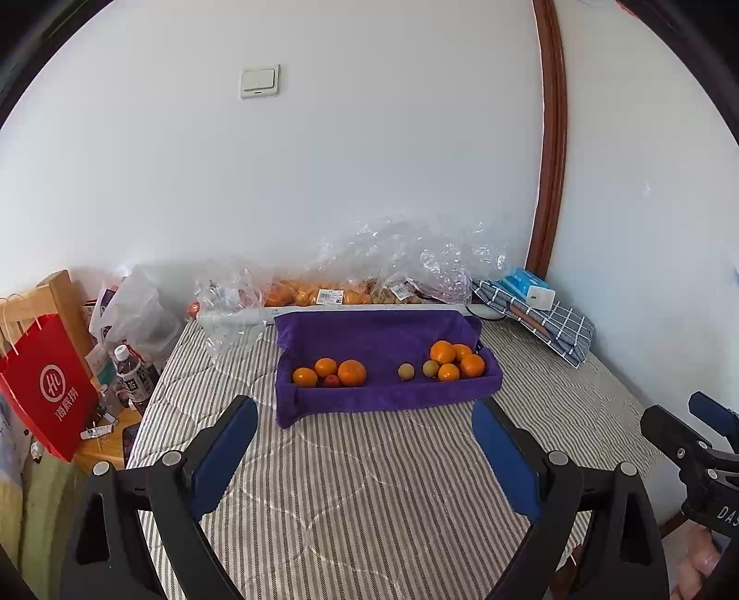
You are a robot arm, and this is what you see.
Where in the image do you see the blue tissue box, and how far from the camera (in mm)? It may not be in the frame, in which case answer "none".
=> <527, 284>, 591 millimetres
Need depth of the small red fruit @ <330, 381> from the camera. (in mm)
It may not be in the frame, in which case answer "none".
=> approx. 397 millimetres
Less than 1100 millimetres from the camera: is that where point <575, 339> is?
=> yes
As seen in the photo, which lies farther from the camera: point <373, 97> or point <456, 554>?
=> point <373, 97>
